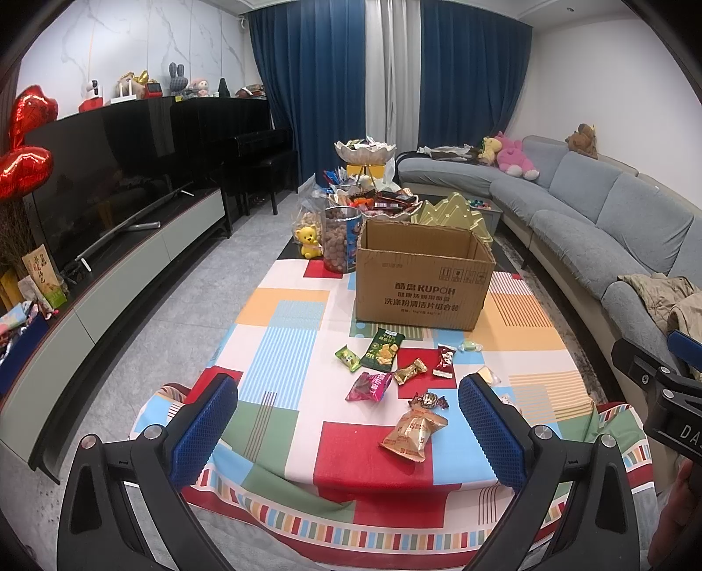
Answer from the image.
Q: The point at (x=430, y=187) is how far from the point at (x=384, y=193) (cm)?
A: ~133.6 cm
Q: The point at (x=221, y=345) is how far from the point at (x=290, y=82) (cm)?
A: ~279.7 cm
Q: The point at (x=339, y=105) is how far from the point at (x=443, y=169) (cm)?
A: ~127.3 cm
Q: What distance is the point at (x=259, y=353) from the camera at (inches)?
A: The camera is 17.7 in from the point at (x=259, y=353).
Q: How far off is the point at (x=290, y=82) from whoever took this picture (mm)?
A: Somewhere near 2053 mm.
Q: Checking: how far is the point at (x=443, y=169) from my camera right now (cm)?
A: Approximately 183.7 cm.
